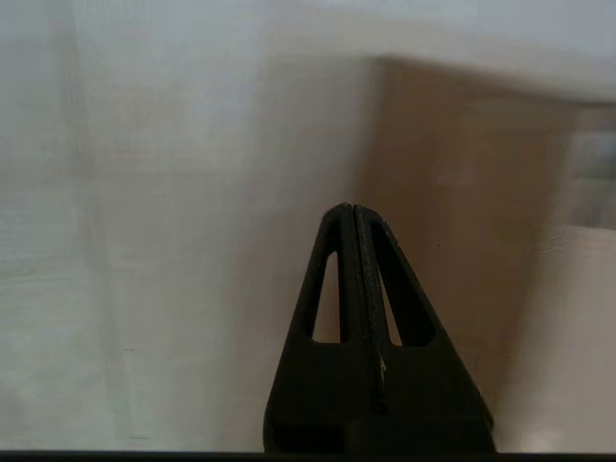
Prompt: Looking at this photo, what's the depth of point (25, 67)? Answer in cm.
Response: 18.0 cm.

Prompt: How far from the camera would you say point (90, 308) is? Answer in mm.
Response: 237 mm.

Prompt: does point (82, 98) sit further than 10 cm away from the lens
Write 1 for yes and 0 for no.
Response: 1

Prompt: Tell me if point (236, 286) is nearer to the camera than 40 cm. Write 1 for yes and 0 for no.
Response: 1

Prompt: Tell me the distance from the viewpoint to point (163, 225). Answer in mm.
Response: 234 mm.

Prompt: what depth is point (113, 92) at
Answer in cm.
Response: 19.8 cm.

